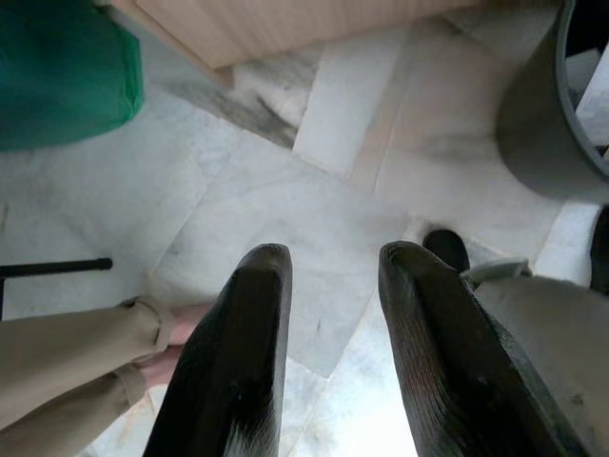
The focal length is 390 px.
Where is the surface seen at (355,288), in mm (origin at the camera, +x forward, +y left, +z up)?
(653, -82, -107)

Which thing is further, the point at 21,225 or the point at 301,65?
the point at 21,225

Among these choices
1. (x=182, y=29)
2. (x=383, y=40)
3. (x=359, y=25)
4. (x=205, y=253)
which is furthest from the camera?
(x=205, y=253)

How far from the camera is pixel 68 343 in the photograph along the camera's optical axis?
0.419 metres

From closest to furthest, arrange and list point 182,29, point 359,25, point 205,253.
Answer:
point 182,29 → point 359,25 → point 205,253

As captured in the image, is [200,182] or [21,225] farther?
[21,225]

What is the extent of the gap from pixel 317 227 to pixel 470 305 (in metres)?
0.600

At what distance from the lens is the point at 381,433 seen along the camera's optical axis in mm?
648

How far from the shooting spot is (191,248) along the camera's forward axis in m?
0.727

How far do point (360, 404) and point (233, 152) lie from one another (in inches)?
19.46

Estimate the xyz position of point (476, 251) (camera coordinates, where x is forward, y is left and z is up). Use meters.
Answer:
(0.617, -0.272, -0.042)

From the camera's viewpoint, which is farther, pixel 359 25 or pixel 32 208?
pixel 32 208

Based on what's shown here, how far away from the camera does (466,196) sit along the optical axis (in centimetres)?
61.8

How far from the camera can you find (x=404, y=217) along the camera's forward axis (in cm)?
63.7

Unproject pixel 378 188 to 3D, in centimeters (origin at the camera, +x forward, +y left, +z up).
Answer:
(64.5, -11.9, 6.2)

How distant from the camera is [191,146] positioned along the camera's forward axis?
28.33 inches

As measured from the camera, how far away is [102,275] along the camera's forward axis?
79.7 centimetres

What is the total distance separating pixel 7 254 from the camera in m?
0.871

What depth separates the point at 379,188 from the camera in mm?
645

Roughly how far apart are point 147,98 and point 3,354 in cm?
52.8

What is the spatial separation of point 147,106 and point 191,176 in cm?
16.8

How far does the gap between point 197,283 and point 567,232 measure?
633 mm

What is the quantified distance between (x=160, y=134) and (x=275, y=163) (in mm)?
241
